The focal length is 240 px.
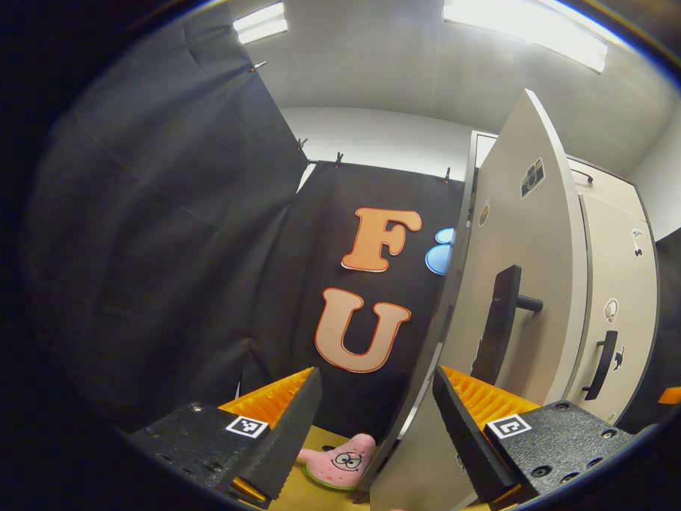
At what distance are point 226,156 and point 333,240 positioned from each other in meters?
0.528

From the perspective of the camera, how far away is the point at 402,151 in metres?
1.268

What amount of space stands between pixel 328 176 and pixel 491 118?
1.439m

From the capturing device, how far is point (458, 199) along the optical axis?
2.855 ft

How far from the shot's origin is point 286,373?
2.451 ft

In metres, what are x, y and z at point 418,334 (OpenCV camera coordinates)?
(0.259, 0.311, 0.741)

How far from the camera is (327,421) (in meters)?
0.677

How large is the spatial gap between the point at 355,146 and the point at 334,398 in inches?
60.01

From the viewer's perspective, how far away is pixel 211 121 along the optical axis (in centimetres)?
48.1

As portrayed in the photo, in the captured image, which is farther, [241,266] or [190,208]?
[241,266]

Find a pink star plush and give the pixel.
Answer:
(338, 463)

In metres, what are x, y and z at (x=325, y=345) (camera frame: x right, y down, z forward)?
(-0.061, 0.351, 0.774)

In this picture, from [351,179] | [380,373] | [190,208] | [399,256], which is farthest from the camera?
[351,179]

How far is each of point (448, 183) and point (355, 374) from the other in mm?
936

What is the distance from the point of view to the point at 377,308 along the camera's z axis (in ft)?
2.593

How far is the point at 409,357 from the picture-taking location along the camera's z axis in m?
0.720

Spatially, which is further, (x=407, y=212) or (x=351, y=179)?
(x=351, y=179)

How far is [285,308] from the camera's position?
2.677 feet
